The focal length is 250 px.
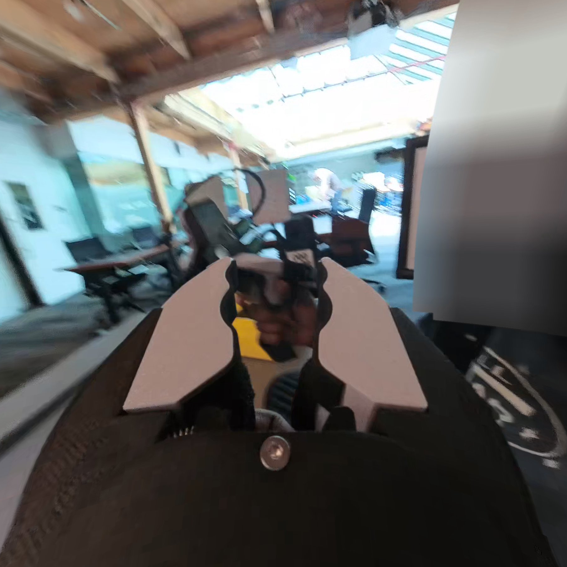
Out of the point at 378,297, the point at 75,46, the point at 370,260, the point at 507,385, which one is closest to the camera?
the point at 378,297

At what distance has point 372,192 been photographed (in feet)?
7.179

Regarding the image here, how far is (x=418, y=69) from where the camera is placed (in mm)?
4322

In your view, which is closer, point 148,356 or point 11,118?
point 148,356

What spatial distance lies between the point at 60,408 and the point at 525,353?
726mm

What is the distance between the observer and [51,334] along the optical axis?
278.5 cm

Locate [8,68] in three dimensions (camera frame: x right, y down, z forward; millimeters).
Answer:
(-3928, -3084, 3454)

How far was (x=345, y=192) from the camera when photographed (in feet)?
15.298

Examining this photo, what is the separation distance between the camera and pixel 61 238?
4.546m

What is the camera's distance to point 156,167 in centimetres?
438.4

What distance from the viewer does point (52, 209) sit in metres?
4.460

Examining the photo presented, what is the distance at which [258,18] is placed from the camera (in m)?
3.381

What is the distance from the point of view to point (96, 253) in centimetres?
286.0

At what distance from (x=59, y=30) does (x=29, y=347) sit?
3735 millimetres

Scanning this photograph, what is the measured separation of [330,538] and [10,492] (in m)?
0.542

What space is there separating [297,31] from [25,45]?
11.612ft

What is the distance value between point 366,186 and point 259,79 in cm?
365.3

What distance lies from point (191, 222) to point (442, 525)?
0.213m

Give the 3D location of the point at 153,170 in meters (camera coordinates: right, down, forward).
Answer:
(-2.295, -2.001, 4.347)

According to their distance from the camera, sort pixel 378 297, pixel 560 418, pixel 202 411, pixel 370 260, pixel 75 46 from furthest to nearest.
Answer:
pixel 75 46 > pixel 370 260 > pixel 560 418 > pixel 378 297 > pixel 202 411

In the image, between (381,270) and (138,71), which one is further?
(138,71)

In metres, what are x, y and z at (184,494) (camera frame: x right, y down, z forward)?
(-0.017, 0.037, 0.045)

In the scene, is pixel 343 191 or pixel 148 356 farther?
pixel 343 191
